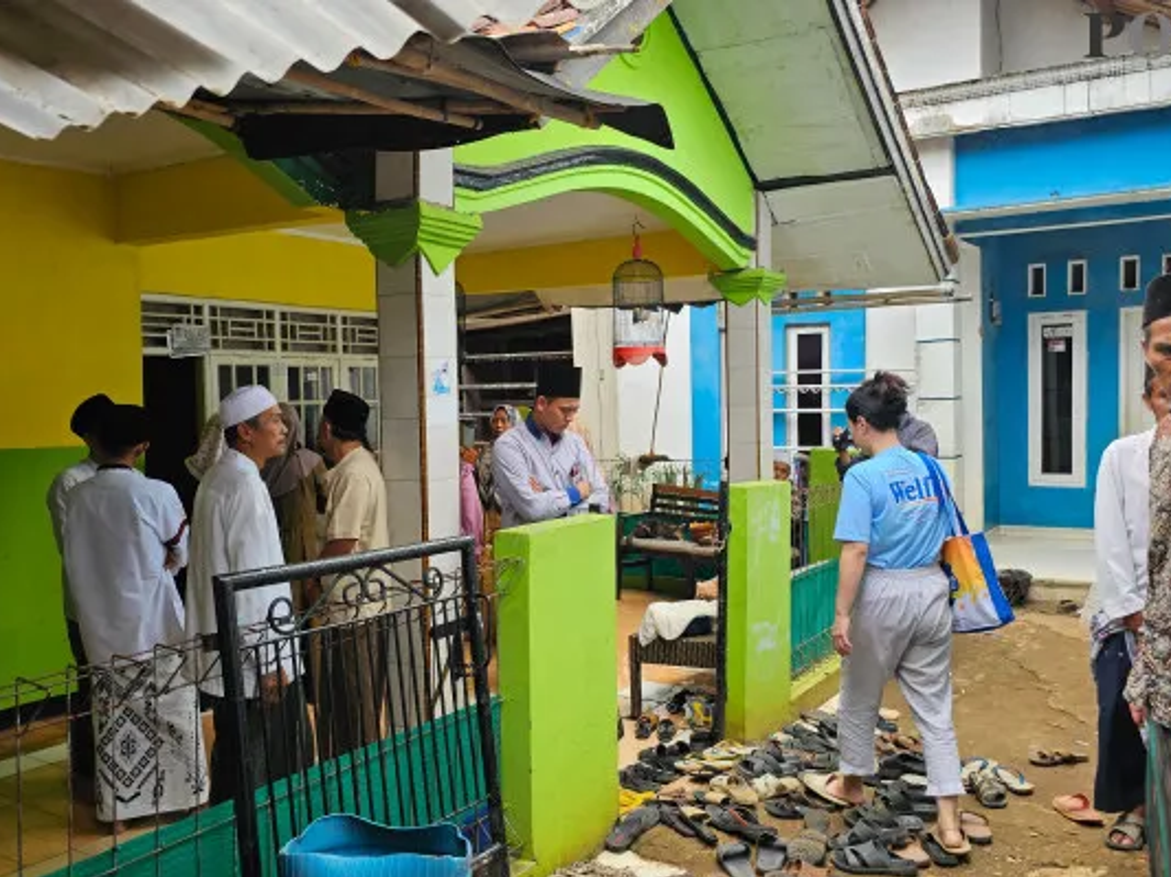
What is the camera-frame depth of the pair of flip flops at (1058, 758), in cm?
564.5
